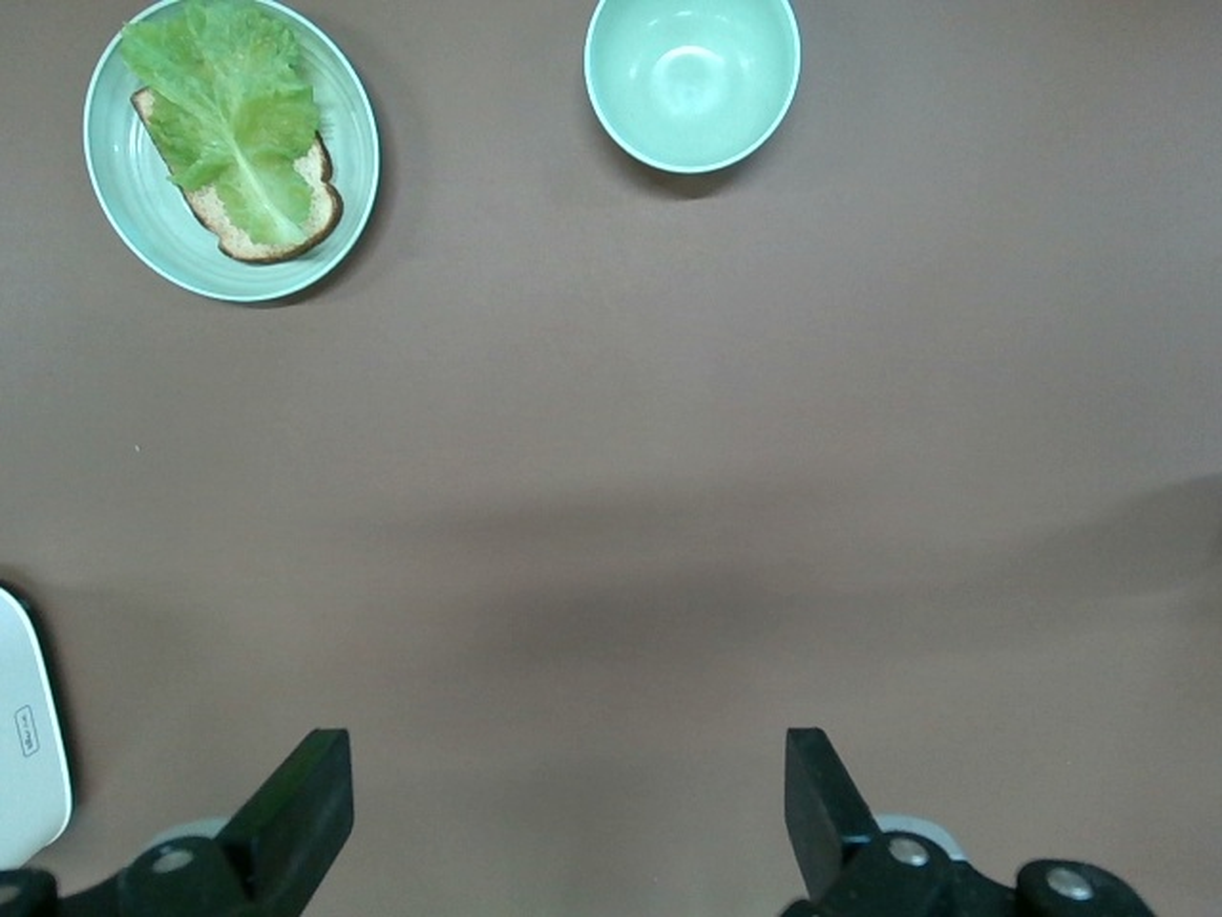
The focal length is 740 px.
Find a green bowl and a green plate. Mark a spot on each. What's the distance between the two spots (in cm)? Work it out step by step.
Green bowl: pixel (690, 81), depth ≈ 50.1 cm
Green plate: pixel (117, 209), depth ≈ 50.6 cm
Offset across the image ≈ 40.4 cm
Depth offset = 50.6 - 50.1 = 0.5 cm
Total distance = sqrt(offset across the image^2 + depth offset^2) = sqrt(40.4^2 + 0.5^2) = 40.4 cm
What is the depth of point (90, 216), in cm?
52.8
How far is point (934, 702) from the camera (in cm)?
58.8
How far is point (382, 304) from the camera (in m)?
0.538
